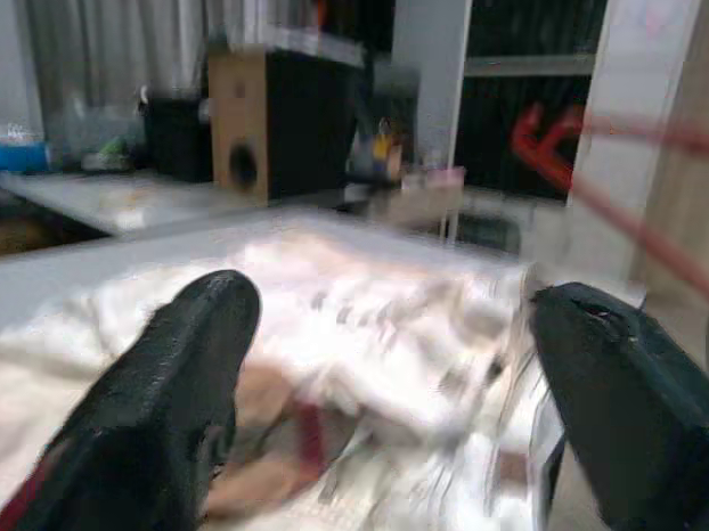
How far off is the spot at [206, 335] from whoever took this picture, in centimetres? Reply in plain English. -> Relative to the camera, the spot at [206, 335] sits at a depth of 7.6 cm.
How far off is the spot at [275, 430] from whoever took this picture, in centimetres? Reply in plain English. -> Relative to the camera, the spot at [275, 430] sits at a depth of 29.6 cm.
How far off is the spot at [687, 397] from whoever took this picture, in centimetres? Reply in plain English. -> Relative to the camera, the spot at [687, 397] sits at a depth of 6.1 cm.
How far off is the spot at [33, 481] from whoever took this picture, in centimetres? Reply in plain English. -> Relative to the camera, the spot at [33, 481] sits at a depth of 5.5 cm.
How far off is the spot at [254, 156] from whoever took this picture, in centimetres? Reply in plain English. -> Relative to the camera, the spot at [254, 156] sits at a depth of 108.4 cm.
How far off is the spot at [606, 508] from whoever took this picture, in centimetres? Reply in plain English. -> Relative to the camera, the spot at [606, 508] sits at a depth of 7.4 cm.
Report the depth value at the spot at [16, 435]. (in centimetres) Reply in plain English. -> The spot at [16, 435] lies at roughly 30.9 cm from the camera.
